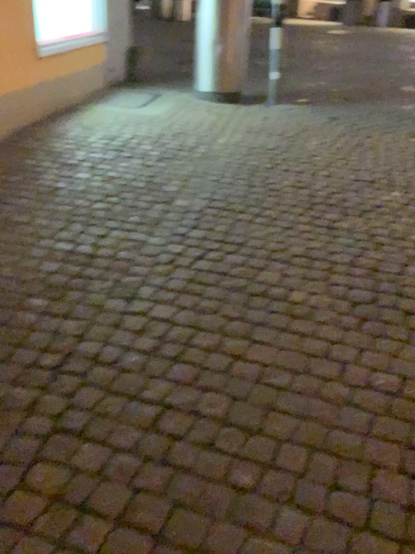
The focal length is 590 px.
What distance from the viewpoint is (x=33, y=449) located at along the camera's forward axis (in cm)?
169

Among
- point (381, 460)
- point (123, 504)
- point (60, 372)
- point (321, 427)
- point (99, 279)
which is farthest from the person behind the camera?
point (99, 279)

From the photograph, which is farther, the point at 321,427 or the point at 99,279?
the point at 99,279

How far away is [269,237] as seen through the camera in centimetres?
302

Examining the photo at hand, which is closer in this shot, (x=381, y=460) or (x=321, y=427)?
(x=381, y=460)

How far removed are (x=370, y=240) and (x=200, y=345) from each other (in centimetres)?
130

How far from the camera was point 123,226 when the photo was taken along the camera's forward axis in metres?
3.10

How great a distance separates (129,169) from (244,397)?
2395mm

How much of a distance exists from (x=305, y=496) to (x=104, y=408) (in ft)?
2.21

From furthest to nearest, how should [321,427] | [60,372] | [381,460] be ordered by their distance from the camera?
1. [60,372]
2. [321,427]
3. [381,460]

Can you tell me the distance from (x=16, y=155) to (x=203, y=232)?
65.9 inches

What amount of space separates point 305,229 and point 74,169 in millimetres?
1624

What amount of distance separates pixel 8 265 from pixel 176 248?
0.78 m

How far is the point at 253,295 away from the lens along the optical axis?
248 cm

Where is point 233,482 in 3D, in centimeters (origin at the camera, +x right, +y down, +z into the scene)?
(7, 55, 158)

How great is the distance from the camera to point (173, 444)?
5.60ft

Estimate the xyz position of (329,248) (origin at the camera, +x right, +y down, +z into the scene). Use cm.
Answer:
(60, -14, 292)

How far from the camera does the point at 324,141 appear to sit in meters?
4.73

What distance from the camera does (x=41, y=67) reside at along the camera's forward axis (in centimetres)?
488

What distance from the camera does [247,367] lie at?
2.04m

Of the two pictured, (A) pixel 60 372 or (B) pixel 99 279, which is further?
(B) pixel 99 279

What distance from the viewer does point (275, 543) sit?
1413mm

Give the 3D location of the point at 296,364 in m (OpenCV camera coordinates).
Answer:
(0.31, 0.31, 2.06)
